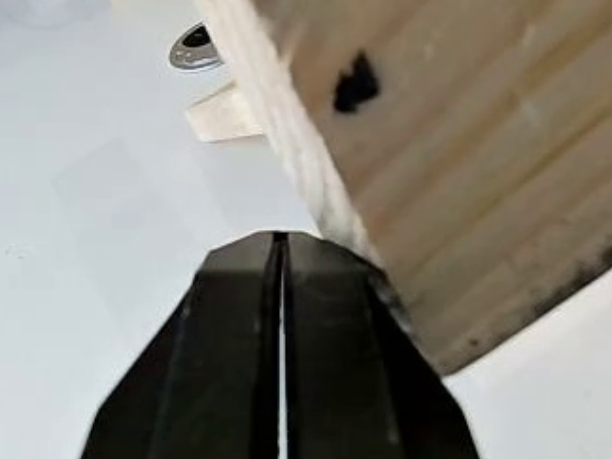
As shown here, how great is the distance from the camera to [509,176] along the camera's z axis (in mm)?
81

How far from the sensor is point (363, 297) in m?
0.079

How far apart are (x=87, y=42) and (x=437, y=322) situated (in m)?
0.398

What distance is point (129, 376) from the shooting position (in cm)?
6.6

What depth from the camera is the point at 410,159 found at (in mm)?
76

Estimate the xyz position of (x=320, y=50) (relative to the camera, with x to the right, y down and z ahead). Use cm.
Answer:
(0.2, -2.1, 6.6)

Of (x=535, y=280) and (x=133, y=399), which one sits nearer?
(x=133, y=399)

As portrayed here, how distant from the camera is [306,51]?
0.214ft

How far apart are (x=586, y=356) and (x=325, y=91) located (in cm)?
13.5

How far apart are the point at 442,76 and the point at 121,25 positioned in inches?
15.50

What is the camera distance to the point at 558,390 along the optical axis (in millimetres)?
164

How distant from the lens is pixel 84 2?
466 mm

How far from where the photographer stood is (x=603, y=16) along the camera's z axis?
0.244 feet

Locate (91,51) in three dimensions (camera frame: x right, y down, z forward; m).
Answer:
(-0.154, -0.127, 0.399)

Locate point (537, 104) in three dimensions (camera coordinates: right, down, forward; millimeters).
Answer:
(30, -16, 77)

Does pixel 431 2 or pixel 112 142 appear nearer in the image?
pixel 431 2

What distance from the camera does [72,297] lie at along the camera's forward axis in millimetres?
243

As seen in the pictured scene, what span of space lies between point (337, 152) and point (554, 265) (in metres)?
0.043

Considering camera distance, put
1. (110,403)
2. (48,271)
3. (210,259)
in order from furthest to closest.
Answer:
(48,271) → (210,259) → (110,403)

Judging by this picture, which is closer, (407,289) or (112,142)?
(407,289)

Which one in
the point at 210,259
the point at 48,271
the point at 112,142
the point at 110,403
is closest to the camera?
the point at 110,403

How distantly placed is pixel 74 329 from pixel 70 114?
6.71 inches
